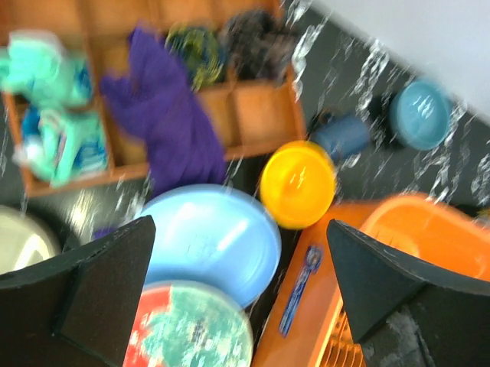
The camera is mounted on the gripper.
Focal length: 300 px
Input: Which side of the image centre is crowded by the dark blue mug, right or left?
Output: Right
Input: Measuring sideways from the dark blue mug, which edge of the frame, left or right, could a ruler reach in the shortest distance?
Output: Right
